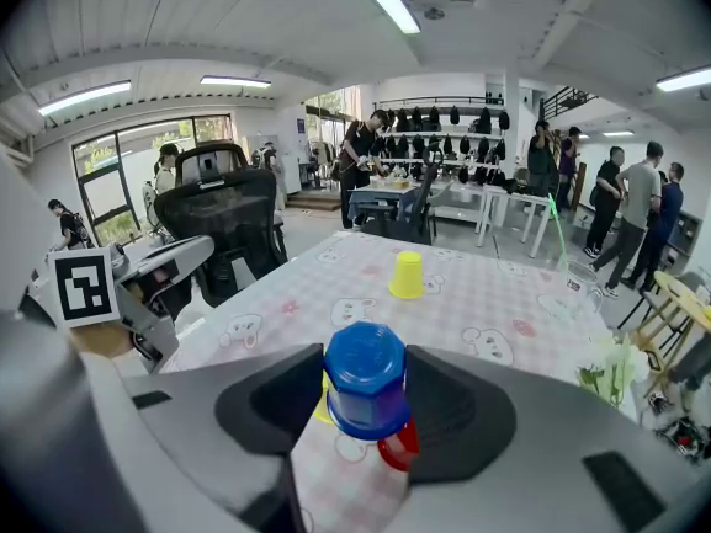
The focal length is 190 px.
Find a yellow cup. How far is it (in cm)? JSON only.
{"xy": [407, 280], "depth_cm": 34.6}
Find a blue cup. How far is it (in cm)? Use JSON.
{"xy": [369, 394], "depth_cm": 8.1}
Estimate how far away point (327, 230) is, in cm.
307.4
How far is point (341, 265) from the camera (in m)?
0.474
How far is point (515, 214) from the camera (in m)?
2.770
